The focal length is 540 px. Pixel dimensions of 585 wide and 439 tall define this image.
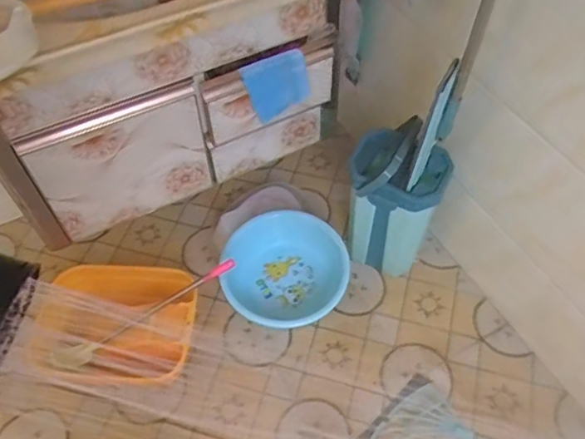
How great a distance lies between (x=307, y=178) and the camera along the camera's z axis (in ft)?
5.886

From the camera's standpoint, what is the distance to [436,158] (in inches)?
50.87

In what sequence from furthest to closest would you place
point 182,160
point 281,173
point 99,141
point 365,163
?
1. point 281,173
2. point 365,163
3. point 182,160
4. point 99,141

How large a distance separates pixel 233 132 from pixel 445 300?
0.761 meters

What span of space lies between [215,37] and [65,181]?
1.388ft

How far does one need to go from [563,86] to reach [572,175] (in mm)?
175

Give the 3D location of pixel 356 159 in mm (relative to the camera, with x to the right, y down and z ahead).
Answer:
(154, -146, 1311)

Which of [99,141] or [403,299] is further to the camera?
[403,299]

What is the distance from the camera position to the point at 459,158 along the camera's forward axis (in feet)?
4.214

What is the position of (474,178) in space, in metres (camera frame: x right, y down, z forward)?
(0.428, -0.097, 1.276)

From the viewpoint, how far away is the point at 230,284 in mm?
1535

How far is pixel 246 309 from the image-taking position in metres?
1.533

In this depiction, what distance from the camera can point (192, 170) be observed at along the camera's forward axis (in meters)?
1.244

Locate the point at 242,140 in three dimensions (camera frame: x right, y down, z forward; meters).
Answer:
(-0.114, -0.179, 1.224)

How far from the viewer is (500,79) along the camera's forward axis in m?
1.095

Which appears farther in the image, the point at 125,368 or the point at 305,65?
the point at 125,368

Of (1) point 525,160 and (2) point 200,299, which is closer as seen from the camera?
(1) point 525,160

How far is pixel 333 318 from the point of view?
1.479 meters

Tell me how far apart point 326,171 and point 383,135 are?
0.535 meters

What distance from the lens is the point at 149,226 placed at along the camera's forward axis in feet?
5.421

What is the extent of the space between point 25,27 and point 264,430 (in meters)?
1.006

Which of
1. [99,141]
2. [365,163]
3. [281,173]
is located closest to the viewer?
[99,141]

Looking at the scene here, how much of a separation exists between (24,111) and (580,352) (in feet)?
4.329
